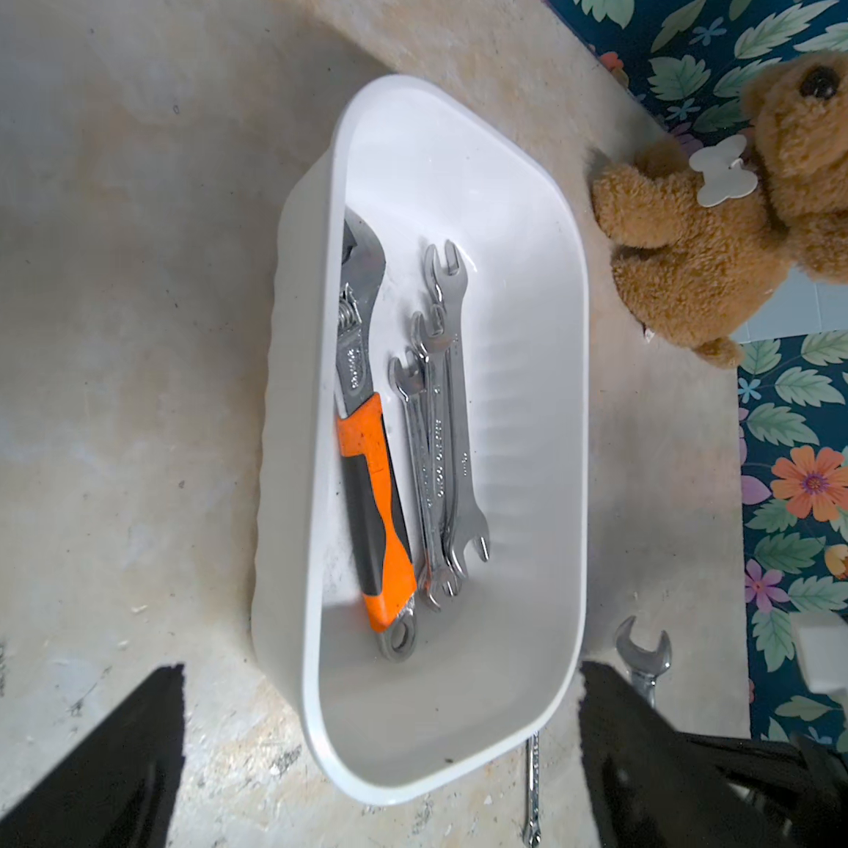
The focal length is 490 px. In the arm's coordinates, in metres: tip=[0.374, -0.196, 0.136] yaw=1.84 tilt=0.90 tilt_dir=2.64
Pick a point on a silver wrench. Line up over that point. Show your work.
Silver wrench: pixel (447, 277)
Spot straight below the gripper: (189, 584)
Offset right in the picture ≈ 0.123 m
Offset up in the picture ≈ 0.138 m
Picture right, in the arm's axes = (cos(yaw), sin(yaw)) = (cos(1.84), sin(1.84)) = (-0.266, 0.964)
Picture up, in the arm's axes = (-sin(yaw), cos(yaw)) = (-0.964, -0.266)
Move = offset right · picture right + offset up · picture up = 0.123 · (-0.266, 0.964) + 0.138 · (-0.964, -0.266) = (-0.166, 0.082) m
Target = tip + move = (0.374, -0.196) + (-0.166, 0.082) = (0.208, -0.114) m
Length of the move = √((-0.166)² + 0.082²) = 0.185 m
Lined up before moving (within 0.02 m)? 0.185 ≥ 0.02, so no
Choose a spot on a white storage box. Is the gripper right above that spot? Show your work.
White storage box: pixel (408, 724)
Spot straight below the gripper: (189, 584)
Offset right in the picture ≈ 0.078 m
Offset up in the picture ≈ -0.058 m
Picture right, in the arm's axes = (cos(yaw), sin(yaw)) = (cos(1.84), sin(1.84)) = (-0.266, 0.964)
Picture up, in the arm's axes = (-sin(yaw), cos(yaw)) = (-0.964, -0.266)
Move = offset right · picture right + offset up · picture up = 0.078 · (-0.266, 0.964) + (-0.058) · (-0.964, -0.266) = (0.035, 0.091) m
Target = tip + move = (0.374, -0.196) + (0.035, 0.091) = (0.409, -0.105) m
Length of the move = √(0.035² + 0.091²) = 0.097 m
Lined up (within 0.02 m)? 0.097 ≥ 0.02, so no
